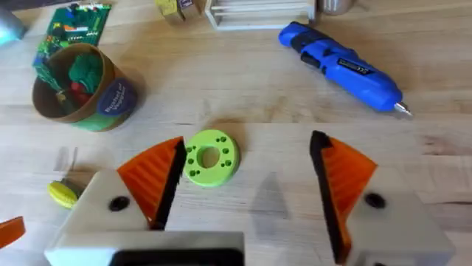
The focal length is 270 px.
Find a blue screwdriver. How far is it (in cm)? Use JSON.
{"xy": [369, 84], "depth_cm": 37.2}
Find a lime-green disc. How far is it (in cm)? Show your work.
Position in the image: (212, 176)
Opposite edges: (209, 186), (214, 129)
Apparent size = √((214 − 209)² + (186 − 129)²) = 57 px
True size ≈ 9.0 cm
Distance from the camera = focal length × true size / apparent size = 270 × 9.0 / 57 = 42.6 cm
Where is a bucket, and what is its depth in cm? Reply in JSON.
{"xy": [108, 107], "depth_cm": 45.0}
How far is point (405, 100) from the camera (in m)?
0.394
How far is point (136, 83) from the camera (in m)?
0.537
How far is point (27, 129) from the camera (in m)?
0.571
